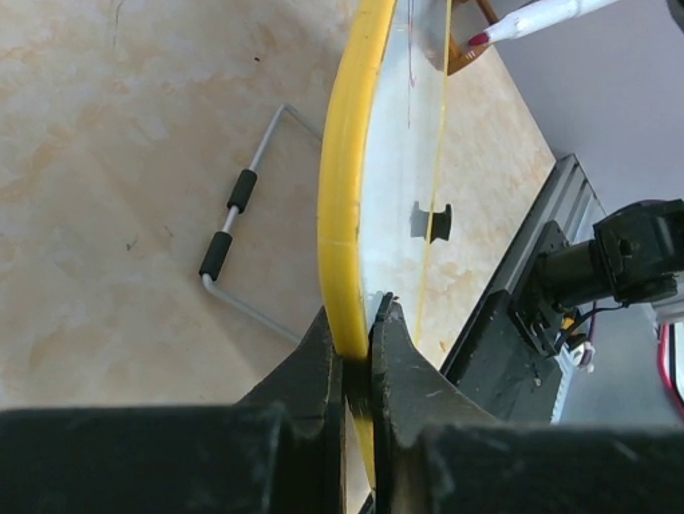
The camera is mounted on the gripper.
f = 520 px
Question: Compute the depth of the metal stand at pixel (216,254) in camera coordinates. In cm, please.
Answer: That's 28.0 cm.

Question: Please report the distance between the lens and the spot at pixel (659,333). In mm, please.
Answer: Roughly 803 mm.

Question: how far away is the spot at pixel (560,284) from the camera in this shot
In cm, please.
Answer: Estimated at 52.2 cm.

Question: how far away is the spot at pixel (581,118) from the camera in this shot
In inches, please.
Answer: I'd estimate 29.0 in.

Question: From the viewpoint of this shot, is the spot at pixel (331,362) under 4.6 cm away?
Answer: Nope

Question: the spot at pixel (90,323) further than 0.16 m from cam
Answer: Yep

